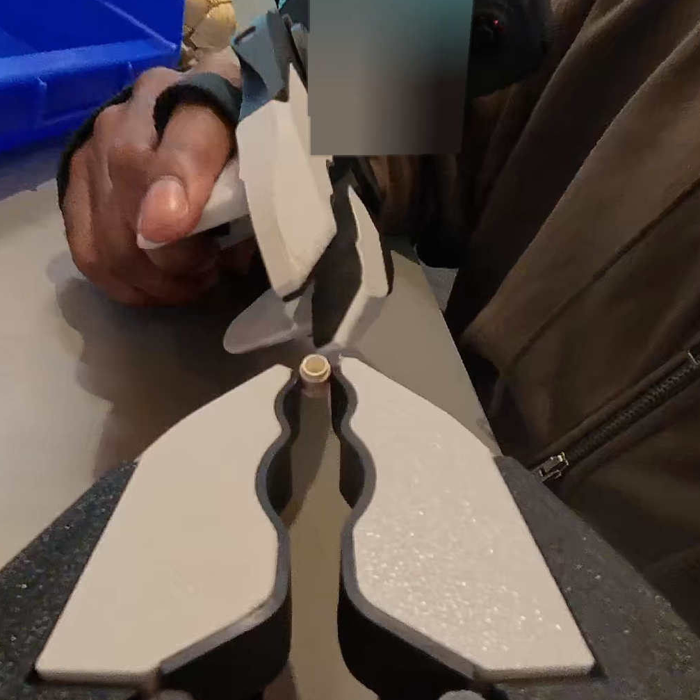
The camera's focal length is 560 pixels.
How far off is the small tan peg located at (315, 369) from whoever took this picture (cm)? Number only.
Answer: 13
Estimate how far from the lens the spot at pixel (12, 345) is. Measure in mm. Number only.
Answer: 202
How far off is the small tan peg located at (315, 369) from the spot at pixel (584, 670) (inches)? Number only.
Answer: 3
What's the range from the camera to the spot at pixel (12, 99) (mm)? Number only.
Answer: 244
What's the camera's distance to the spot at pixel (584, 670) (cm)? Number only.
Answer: 6
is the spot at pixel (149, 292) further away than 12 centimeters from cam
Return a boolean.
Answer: true
